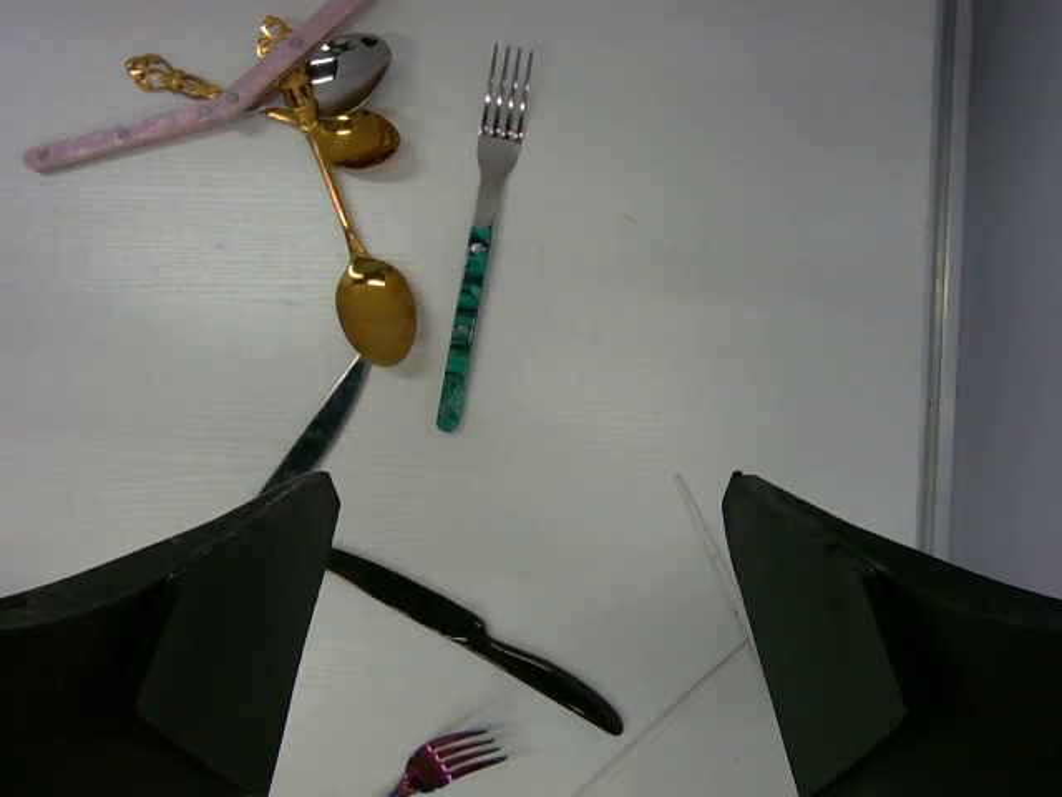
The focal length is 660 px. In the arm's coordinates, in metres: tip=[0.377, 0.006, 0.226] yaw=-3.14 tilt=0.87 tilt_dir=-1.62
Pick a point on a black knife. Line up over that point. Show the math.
Black knife: pixel (437, 613)
Where the gripper would land: (510, 438)
Offset right in the picture ≈ -0.041 m
Offset up in the picture ≈ -0.099 m
Picture right, in the arm's axes = (cos(yaw), sin(yaw)) = (cos(-3.14), sin(-3.14)) = (-1.000, -0.002)
Picture up, in the arm's axes = (-sin(yaw), cos(yaw)) = (0.002, -1.000)
Move = offset right × picture right + offset up × picture up = -0.041 × (-1.000, -0.002) + (-0.099) × (0.002, -1.000) = (0.041, 0.099) m
Target = tip + move = (0.377, 0.006) + (0.041, 0.099) = (0.418, 0.105) m
Length of the move = √(0.041² + 0.099²) = 0.107 m
Already lined up (within 0.02 m)? 0.107 ≥ 0.02, so no
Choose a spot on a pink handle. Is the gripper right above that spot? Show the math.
Pink handle: pixel (178, 123)
Where the gripper would land: (510, 438)
Offset right in the picture ≈ -0.183 m
Offset up in the picture ≈ 0.175 m
Picture right, in the arm's axes = (cos(yaw), sin(yaw)) = (cos(-3.14), sin(-3.14)) = (-1.000, -0.002)
Picture up, in the arm's axes = (-sin(yaw), cos(yaw)) = (0.002, -1.000)
Move = offset right × picture right + offset up × picture up = -0.183 × (-1.000, -0.002) + 0.175 × (0.002, -1.000) = (0.183, -0.175) m
Target = tip + move = (0.377, 0.006) + (0.183, -0.175) = (0.560, -0.169) m
Length of the move = √(0.183² + (-0.175)²) = 0.253 m
Lined up (within 0.02 m)? 0.253 ≥ 0.02, so no
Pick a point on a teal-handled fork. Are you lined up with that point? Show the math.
Teal-handled fork: pixel (506, 87)
Where the gripper would land: (510, 438)
Offset right in the picture ≈ -0.001 m
Offset up in the picture ≈ 0.200 m
Picture right, in the arm's axes = (cos(yaw), sin(yaw)) = (cos(-3.14), sin(-3.14)) = (-1.000, -0.002)
Picture up, in the arm's axes = (-sin(yaw), cos(yaw)) = (0.002, -1.000)
Move = offset right × picture right + offset up × picture up = -0.001 × (-1.000, -0.002) + 0.200 × (0.002, -1.000) = (0.001, -0.200) m
Target = tip + move = (0.377, 0.006) + (0.001, -0.200) = (0.378, -0.194) m
Length of the move = √(0.001² + (-0.200)²) = 0.200 m
Lined up (within 0.02 m)? 0.200 ≥ 0.02, so no
